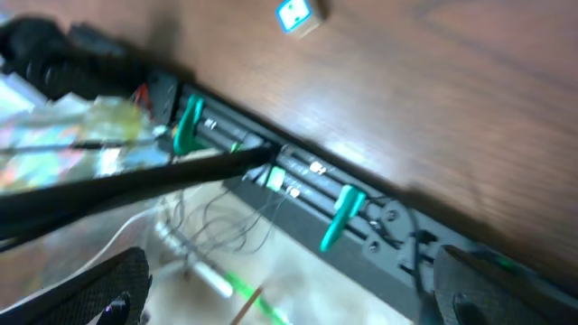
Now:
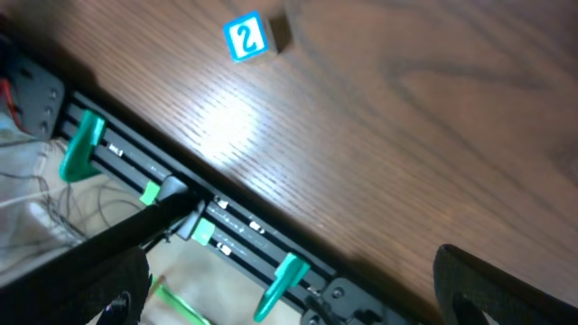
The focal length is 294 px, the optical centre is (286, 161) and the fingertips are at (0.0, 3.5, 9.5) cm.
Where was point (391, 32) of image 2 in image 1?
out of view
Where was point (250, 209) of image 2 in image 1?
[311, 152]
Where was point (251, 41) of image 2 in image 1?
[297, 13]
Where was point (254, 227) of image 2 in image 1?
[316, 167]
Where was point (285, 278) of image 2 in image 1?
[344, 208]
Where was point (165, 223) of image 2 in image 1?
[240, 168]
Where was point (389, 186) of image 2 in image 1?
[433, 115]
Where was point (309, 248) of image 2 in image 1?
[362, 179]
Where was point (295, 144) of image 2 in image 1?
[344, 94]
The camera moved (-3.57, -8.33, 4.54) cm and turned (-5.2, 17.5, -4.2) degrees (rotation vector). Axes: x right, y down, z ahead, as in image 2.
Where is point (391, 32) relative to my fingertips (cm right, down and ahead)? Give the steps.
In image 1: out of view, so can't triangulate
Estimated depth: about 22.5 cm
Right of the camera = (x - centre x) * depth / focal length = (391 - 286) * 22.5 / 294 = 8.0 cm
Down from the camera = (y - centre y) * depth / focal length = (32 - 161) * 22.5 / 294 = -9.9 cm
From the fingertips = (right, down, depth) - fingertips = (8.0, -9.9, 22.5) - (0.0, 3.5, 9.5) = (8.0, -13.4, 13.0) cm
Would the fingertips close on that exact spot? no
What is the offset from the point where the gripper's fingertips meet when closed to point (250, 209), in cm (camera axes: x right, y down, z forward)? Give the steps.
In image 1: (311, 152)
Lens distortion: small
Without the rotation = (311, 152) rotated by (5.2, -17.5, 4.2) degrees = (222, 123)
Disparity in y = 123 - 209 = -86 px
Pixels from centre = 123 - 161 = -38 px
Depth = (focal length * move down - pixels from centre * move ahead) / disparity = (294 * (-8.33) - (-38) * 4.54) / (-86) = (-2449.02 - (-172.52)) / (-86) = -2276.5 / (-86) = 26.5 cm
Right of the camera = (x - centre x) * depth / focal length = (250 - 286) * 26.5 / 294 = -3.2 cm
Down from the camera = (y - centre y) * depth / focal length = (209 - 161) * 26.5 / 294 = 4.3 cm
From the fingertips = (right, down, depth) - fingertips = (-3.2, 4.3, 26.5) - (0.0, 3.5, 9.5) = (-3.2, 0.8, 17.0) cm
Would the fingertips close on that exact spot? no
